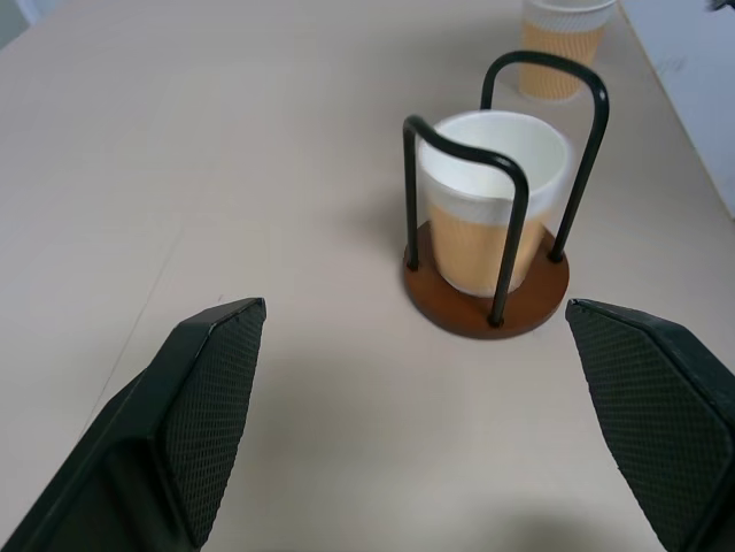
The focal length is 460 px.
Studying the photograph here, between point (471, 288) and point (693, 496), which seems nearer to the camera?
point (693, 496)

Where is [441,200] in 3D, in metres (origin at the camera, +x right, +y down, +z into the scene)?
(0.036, -0.038, 0.220)

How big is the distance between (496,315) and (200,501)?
203mm

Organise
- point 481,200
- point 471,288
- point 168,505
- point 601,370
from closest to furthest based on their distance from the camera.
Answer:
point 168,505, point 601,370, point 481,200, point 471,288

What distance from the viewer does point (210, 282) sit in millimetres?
317

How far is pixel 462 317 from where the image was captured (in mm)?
262

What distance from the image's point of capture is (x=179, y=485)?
0.063 m

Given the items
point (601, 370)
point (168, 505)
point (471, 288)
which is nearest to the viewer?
point (168, 505)

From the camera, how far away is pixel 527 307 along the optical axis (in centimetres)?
26.5

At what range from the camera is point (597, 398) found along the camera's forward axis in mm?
92

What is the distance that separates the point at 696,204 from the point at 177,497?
14.57 inches

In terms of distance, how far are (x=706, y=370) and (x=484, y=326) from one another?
0.630ft

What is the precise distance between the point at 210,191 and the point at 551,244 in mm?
268

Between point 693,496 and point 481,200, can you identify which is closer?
point 693,496

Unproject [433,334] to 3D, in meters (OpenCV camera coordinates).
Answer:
(0.039, 0.033, 0.270)

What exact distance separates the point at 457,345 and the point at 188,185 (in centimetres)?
26.4

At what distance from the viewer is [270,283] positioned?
307 mm

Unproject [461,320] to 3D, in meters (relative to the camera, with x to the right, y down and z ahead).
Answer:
(0.054, 0.024, 0.262)

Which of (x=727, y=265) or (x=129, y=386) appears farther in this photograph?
(x=727, y=265)

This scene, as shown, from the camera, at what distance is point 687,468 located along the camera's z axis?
6.5 centimetres

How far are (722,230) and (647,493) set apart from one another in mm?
303

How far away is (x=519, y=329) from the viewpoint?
0.844 feet

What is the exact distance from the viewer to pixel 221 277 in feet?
1.044
